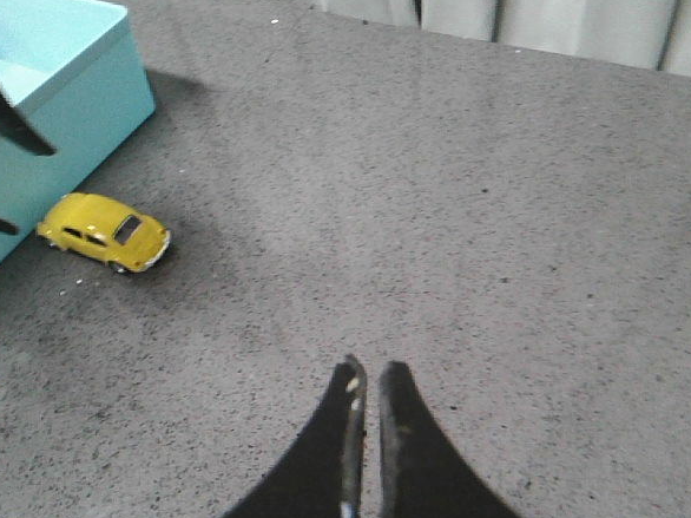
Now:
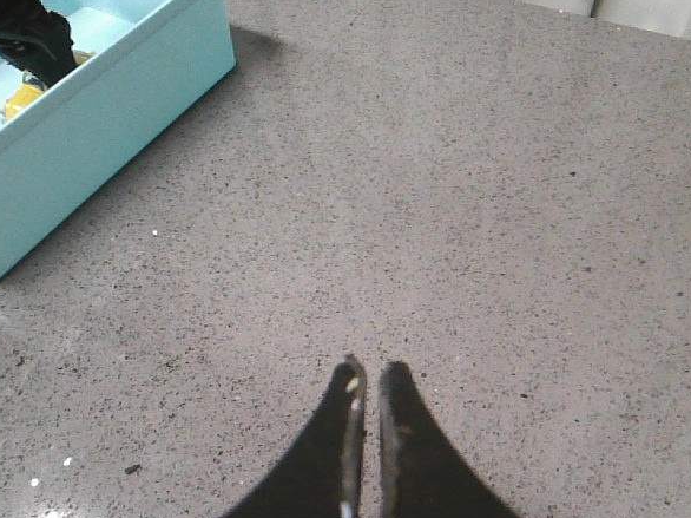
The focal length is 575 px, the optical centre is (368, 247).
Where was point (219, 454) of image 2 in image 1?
[157, 500]
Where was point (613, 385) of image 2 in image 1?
[535, 388]
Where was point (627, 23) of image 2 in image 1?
[525, 45]
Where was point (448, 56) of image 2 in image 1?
[363, 86]
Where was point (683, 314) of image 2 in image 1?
[593, 315]
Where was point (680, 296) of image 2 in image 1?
[590, 298]
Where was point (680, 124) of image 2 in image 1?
[579, 137]
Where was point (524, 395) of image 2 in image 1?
[453, 408]
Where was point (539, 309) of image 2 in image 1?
[462, 323]
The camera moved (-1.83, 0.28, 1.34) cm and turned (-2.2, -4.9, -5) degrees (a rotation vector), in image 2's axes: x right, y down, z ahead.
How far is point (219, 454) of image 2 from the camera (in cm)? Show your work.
In image 1: (157, 500)
Lens distortion: small
Corrected for the turn = (157, 500) rotated by (2.2, 4.9, 5) degrees = (195, 451)
Disparity in x = 195 - 219 = -24 px
Pixels from centre = 195 - 368 = -173 px
Depth = (focal length · move right - pixels from centre · move ahead) / disparity = (575 · (-1.83) - (-173) · 1.34) / (-24) = (-1052.25 - (-231.82)) / (-24) = -820.43 / (-24) = 34.2 cm
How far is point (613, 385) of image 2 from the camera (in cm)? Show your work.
In image 1: (535, 388)
Lens distortion: small
Corrected for the turn = (535, 388) rotated by (2.2, 4.9, 5) degrees = (576, 385)
Disparity in x = 576 - 613 = -37 px
Pixels from centre = 576 - 368 = 208 px
Depth = (focal length · move right - pixels from centre · move ahead) / disparity = (575 · (-1.83) - 208 · 1.34) / (-37) = (-1052.25 - 278.72) / (-37) = -1330.97 / (-37) = 36.0 cm
